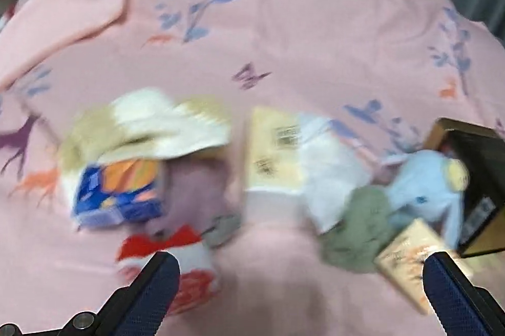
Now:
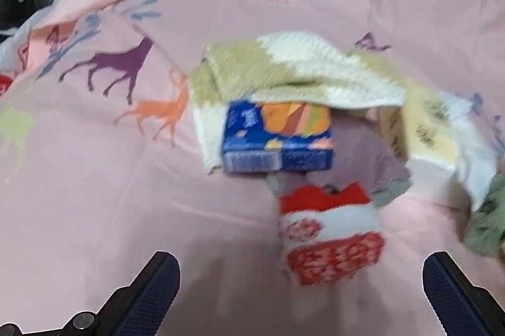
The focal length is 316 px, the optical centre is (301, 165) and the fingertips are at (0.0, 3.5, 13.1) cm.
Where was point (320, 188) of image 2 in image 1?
[148, 236]
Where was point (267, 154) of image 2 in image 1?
[105, 212]
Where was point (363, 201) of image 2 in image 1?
[190, 242]
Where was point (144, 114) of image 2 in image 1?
[31, 186]
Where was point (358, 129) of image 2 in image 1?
[198, 171]
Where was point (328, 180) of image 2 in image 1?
[163, 225]
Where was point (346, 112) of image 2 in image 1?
[182, 159]
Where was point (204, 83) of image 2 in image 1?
[68, 152]
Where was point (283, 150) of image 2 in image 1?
[117, 206]
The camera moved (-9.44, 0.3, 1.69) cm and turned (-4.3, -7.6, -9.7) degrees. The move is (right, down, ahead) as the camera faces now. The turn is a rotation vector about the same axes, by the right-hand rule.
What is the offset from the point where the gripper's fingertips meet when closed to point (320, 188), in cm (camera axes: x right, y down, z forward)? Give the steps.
Match in image 1: (148, 236)
Lens distortion: too large to triangulate
Estimated depth: about 18.8 cm
Right of the camera = (x - centre x) * depth / focal length = (320 - 301) * 18.8 / 316 = 1.1 cm
Down from the camera = (y - centre y) * depth / focal length = (188 - 165) * 18.8 / 316 = 1.4 cm
Offset = (right, down, depth) - fingertips = (1.1, 1.4, 18.8) - (0.0, 3.5, 13.1) = (1.1, -2.1, 5.7) cm
Between the fingers? no
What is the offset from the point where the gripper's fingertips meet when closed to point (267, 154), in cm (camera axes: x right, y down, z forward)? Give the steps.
Match in image 1: (105, 212)
Lens distortion: too large to triangulate
Estimated depth: about 19.5 cm
Right of the camera = (x - centre x) * depth / focal length = (267 - 301) * 19.5 / 316 = -2.1 cm
Down from the camera = (y - centre y) * depth / focal length = (154 - 165) * 19.5 / 316 = -0.7 cm
Offset = (right, down, depth) - fingertips = (-2.1, -0.7, 19.5) - (0.0, 3.5, 13.1) = (-2.1, -4.2, 6.4) cm
Between the fingers? no
